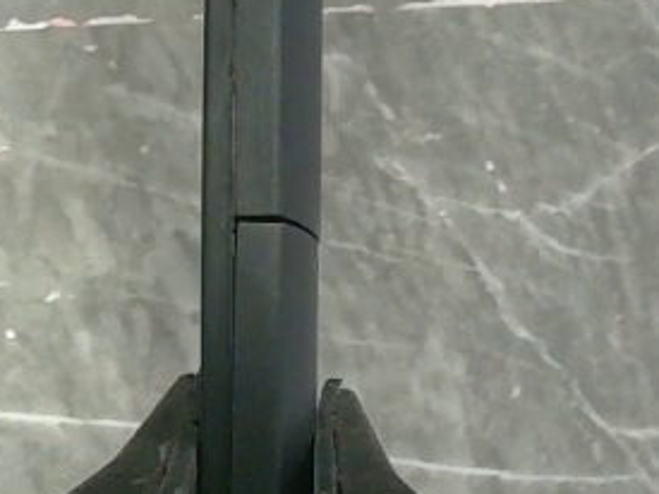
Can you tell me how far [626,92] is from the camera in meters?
0.50

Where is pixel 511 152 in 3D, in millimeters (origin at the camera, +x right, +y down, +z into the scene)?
(77, -40, 445)

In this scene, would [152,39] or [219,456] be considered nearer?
[219,456]

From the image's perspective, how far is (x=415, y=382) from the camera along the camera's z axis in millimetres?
396

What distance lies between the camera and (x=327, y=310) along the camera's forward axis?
0.38 m

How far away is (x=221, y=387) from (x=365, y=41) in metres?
0.31

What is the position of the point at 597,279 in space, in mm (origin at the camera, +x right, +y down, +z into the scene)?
(119, 15, 466)

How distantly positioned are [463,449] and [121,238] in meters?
0.16

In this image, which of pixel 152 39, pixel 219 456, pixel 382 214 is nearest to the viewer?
pixel 219 456

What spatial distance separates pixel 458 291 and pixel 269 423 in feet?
1.02

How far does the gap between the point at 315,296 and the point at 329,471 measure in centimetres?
2.2

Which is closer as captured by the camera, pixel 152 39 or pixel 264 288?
pixel 264 288

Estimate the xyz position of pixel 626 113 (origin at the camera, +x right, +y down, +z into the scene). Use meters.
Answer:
(0.140, -0.063, 0.496)

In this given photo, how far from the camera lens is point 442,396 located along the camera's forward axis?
1.320ft

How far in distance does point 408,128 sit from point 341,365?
10.0cm

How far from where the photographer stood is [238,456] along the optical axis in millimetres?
111

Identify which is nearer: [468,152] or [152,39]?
[152,39]

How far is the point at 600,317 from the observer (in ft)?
1.52

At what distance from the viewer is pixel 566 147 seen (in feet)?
1.53

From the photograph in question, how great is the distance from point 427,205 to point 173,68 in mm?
117

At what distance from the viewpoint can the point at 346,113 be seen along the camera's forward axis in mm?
395

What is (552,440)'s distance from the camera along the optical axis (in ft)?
1.43

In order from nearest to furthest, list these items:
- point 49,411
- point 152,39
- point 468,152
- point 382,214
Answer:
point 49,411 < point 152,39 < point 382,214 < point 468,152
